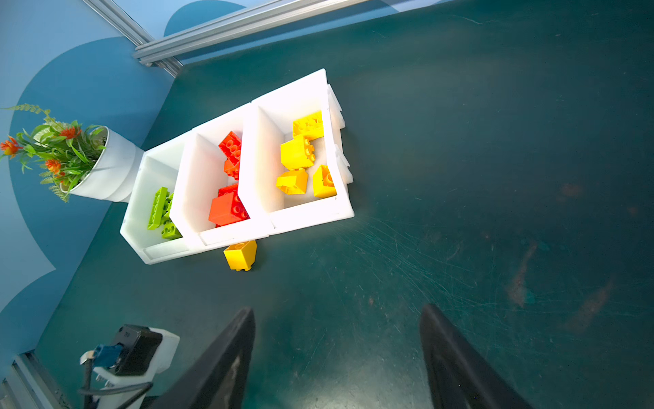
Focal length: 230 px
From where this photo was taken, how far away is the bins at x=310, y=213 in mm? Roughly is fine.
approx. 279 mm
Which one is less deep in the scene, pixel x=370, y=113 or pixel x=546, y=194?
pixel x=546, y=194
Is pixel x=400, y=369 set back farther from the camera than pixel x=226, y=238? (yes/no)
no
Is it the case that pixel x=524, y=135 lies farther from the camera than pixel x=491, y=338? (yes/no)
yes
